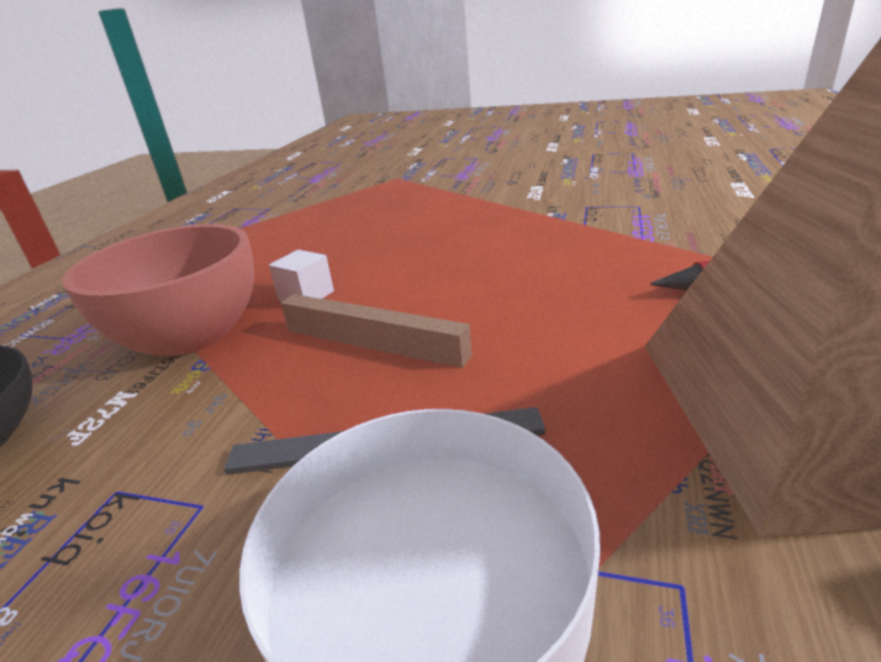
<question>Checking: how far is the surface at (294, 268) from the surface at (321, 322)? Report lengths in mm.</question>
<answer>52 millimetres</answer>
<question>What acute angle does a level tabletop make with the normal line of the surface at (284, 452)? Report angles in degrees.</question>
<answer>90 degrees</answer>
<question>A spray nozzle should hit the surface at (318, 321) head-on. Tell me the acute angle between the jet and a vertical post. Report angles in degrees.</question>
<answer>90 degrees</answer>
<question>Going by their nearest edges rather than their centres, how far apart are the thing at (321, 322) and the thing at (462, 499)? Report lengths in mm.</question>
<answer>67 millimetres</answer>
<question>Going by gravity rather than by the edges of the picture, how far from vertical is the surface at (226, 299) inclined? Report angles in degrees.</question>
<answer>14 degrees</answer>
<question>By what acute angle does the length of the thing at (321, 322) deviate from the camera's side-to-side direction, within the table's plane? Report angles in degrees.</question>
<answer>27 degrees</answer>
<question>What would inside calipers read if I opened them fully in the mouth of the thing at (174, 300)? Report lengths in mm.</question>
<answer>87 millimetres</answer>
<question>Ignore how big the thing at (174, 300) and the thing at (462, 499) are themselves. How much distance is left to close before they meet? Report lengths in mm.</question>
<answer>134 millimetres</answer>
